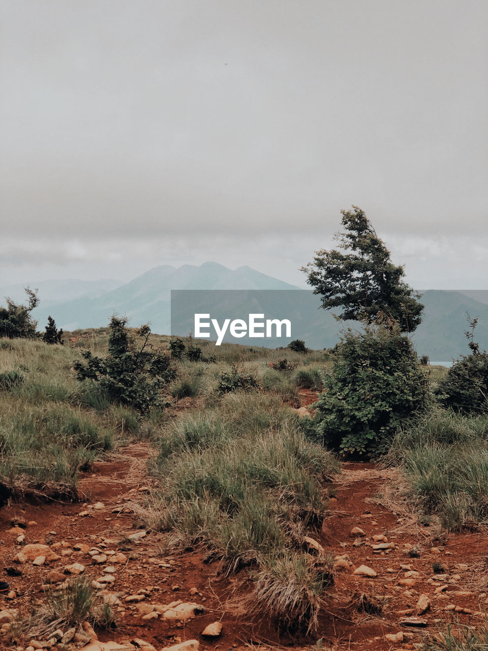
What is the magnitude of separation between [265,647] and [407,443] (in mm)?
4477

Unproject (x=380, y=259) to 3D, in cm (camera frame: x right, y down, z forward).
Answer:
(843, -405, 2878)

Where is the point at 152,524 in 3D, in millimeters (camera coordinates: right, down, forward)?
(-842, 1836, 4316)

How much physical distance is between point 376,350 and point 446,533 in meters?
4.01

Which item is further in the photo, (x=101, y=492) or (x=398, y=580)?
(x=101, y=492)

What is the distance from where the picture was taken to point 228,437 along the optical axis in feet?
21.1

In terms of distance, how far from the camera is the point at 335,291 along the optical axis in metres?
29.5

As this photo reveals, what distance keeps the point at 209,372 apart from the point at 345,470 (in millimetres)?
7371

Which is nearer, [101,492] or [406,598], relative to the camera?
[406,598]

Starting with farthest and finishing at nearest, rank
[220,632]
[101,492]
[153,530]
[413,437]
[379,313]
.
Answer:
[379,313] > [413,437] > [101,492] > [153,530] > [220,632]

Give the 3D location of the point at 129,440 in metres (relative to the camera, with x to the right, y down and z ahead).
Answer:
(-1.91, 1.92, 7.79)

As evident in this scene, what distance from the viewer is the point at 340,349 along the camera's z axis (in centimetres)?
801

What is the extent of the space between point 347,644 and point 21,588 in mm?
2121

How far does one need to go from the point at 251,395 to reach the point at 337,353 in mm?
2330

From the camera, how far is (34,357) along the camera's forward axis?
1288 cm

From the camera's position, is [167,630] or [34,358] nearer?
[167,630]

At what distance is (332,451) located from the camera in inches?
277

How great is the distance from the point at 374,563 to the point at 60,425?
15.4ft

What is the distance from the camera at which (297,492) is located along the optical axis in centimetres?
470

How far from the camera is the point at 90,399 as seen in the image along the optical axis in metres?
9.05

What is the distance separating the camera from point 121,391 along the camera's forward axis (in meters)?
9.63

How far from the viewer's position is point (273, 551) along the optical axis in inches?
132

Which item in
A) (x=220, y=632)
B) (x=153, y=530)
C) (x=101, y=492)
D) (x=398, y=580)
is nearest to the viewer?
(x=220, y=632)
